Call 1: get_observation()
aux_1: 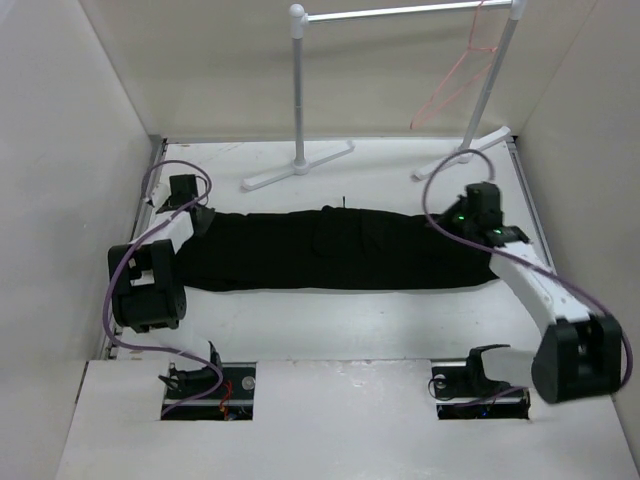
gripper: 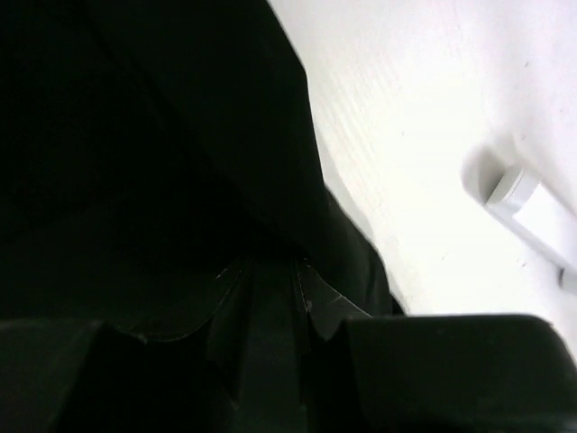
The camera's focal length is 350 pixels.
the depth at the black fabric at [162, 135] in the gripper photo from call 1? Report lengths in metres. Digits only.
0.147
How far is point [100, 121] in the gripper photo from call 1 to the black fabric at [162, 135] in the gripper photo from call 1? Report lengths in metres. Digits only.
0.023
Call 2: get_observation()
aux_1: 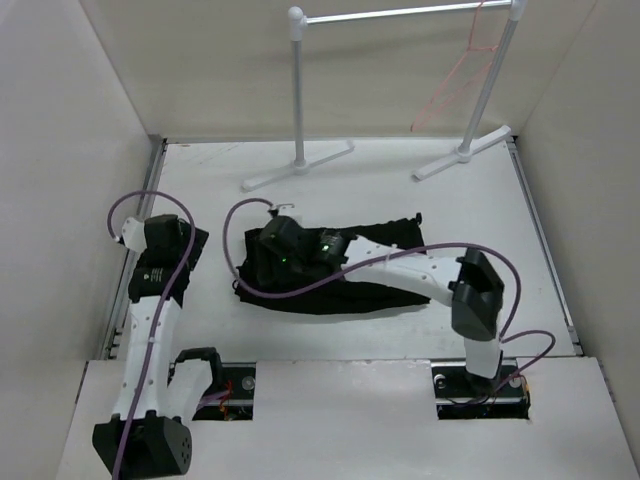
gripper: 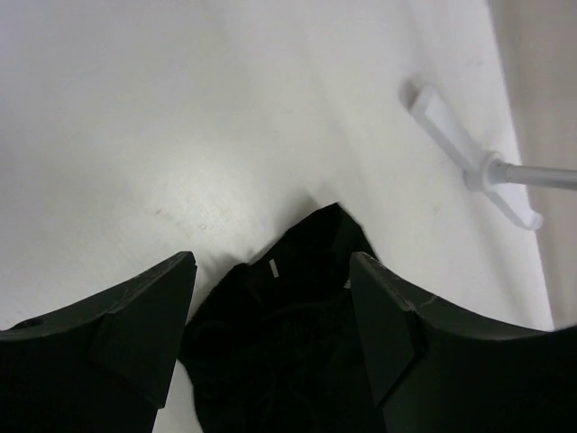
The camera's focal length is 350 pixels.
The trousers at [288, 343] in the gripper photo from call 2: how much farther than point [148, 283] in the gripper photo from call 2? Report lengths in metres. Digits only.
0.203
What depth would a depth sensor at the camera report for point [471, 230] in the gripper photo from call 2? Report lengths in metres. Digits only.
0.505
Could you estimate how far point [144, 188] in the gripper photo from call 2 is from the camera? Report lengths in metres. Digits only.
0.266
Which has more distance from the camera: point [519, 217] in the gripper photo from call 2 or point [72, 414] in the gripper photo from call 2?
point [519, 217] in the gripper photo from call 2
